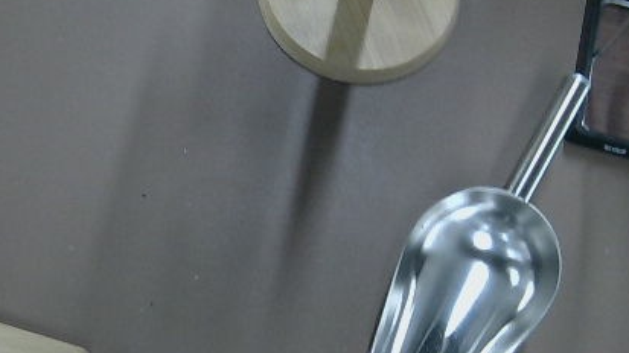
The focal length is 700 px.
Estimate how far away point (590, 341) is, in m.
0.471
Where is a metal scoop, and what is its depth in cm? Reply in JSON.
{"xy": [477, 277], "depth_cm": 45.2}
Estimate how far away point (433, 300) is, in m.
0.447
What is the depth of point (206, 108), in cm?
49.9
